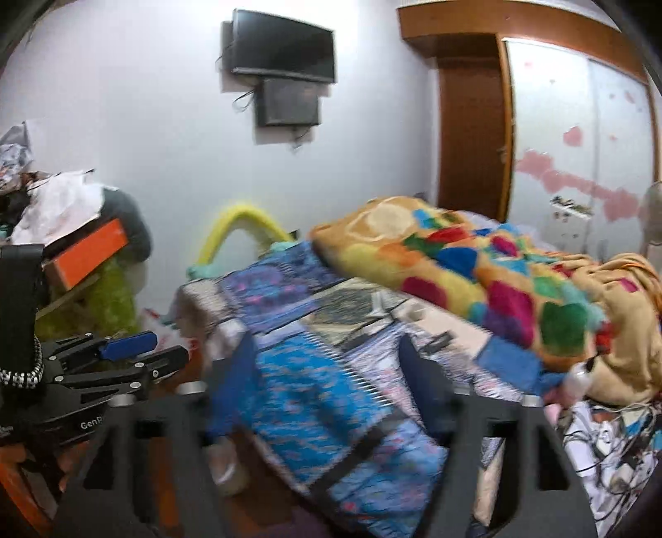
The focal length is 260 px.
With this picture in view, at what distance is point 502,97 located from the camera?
1.621 m

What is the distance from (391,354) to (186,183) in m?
1.150

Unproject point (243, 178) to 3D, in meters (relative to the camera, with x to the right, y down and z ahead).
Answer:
(-0.426, -0.511, 1.256)

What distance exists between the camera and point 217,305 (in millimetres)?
544

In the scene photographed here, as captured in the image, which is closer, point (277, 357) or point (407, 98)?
point (277, 357)

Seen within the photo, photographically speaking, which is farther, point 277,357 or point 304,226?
point 304,226

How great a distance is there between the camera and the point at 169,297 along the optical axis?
1.158 metres

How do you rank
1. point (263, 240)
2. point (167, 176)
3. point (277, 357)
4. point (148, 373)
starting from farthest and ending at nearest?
point (263, 240), point (167, 176), point (277, 357), point (148, 373)

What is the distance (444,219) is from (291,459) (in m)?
1.091

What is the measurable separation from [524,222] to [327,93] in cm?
182.4

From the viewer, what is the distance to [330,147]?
1581 mm

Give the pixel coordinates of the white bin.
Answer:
[226,459]

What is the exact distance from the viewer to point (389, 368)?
0.414 m

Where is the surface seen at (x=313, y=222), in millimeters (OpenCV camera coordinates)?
(-65, -352, 1712)

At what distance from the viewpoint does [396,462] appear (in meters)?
0.272

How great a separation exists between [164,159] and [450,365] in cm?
129.8

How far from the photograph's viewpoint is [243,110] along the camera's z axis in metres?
1.096

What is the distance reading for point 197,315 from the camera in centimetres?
58.0
